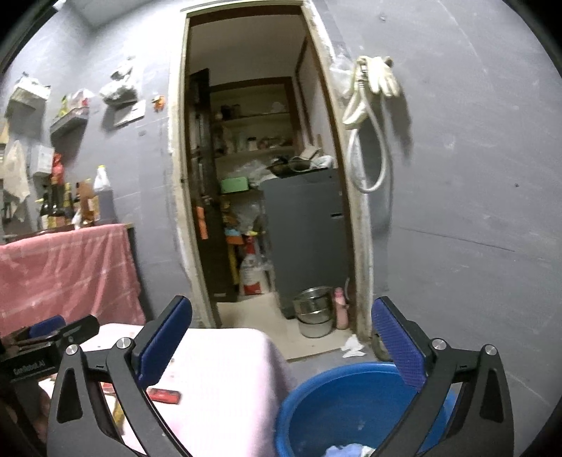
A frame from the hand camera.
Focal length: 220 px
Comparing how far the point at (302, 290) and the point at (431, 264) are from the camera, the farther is the point at (302, 290).
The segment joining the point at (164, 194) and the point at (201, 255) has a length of 301 millimetres.
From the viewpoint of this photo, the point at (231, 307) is 1549 millimetres away.
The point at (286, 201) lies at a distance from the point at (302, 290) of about 523 millimetres.
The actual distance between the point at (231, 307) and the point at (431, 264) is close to 1374 millimetres.
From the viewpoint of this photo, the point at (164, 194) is 761 millimetres away.
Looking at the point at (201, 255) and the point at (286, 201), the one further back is the point at (286, 201).
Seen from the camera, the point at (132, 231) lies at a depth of 753 millimetres.
